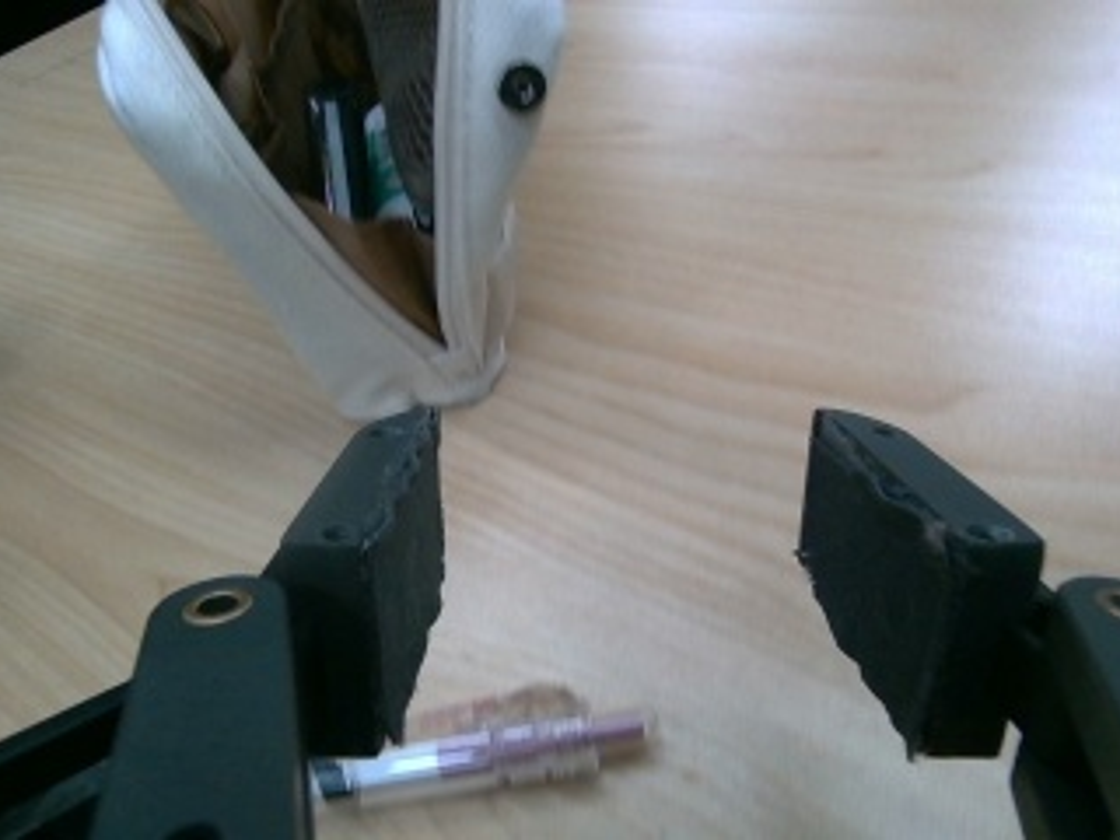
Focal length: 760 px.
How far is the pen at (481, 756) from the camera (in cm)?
12.7
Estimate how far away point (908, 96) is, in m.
0.271
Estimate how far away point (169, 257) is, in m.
0.284
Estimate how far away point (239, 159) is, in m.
0.147
